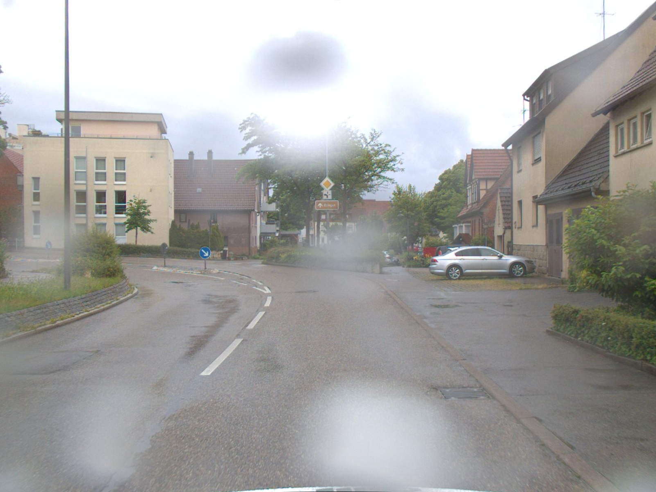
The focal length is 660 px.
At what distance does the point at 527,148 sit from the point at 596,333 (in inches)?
1008

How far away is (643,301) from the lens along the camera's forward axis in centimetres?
978

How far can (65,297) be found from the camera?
15.1 meters

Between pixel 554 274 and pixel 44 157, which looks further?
pixel 44 157

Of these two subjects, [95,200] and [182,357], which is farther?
[95,200]

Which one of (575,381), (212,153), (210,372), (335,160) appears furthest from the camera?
(212,153)

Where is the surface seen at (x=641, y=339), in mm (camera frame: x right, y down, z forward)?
(3745, 1061, 7870)

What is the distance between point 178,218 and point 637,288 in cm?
6540

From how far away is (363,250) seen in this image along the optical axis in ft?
128

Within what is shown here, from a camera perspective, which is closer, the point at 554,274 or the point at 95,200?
the point at 554,274

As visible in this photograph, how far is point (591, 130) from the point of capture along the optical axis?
1146 inches

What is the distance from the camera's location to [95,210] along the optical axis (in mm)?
58071

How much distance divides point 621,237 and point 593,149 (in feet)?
61.7

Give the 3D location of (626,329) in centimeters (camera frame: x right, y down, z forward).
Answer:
(376, 100, 832)

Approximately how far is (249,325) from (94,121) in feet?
169

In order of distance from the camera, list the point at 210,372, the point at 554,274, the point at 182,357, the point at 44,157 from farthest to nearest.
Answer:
1. the point at 44,157
2. the point at 554,274
3. the point at 182,357
4. the point at 210,372

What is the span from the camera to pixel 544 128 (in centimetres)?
2971

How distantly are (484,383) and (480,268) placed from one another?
2304cm

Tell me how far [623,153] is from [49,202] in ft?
164

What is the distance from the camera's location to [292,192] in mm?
45965

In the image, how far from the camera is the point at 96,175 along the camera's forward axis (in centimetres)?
5809

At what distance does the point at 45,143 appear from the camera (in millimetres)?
57311

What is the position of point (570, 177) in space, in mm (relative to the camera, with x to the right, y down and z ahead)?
(9758, -2622, 26593)
